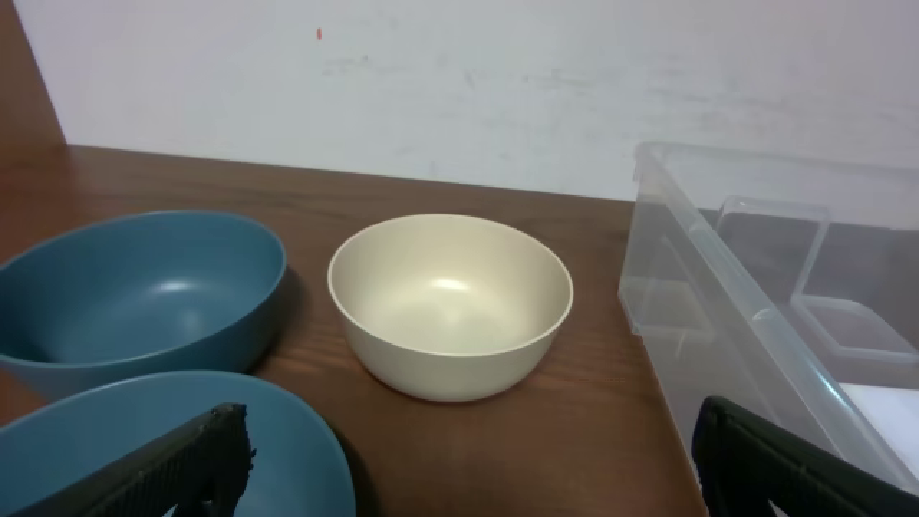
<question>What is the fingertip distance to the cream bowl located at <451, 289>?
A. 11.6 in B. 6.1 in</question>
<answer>A.</answer>
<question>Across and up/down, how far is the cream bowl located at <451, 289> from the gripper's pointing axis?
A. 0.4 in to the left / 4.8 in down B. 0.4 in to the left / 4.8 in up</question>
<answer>A.</answer>
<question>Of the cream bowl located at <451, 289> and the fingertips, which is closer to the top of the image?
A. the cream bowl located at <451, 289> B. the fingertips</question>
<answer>A.</answer>
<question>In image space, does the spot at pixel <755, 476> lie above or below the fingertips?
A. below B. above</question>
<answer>A.</answer>
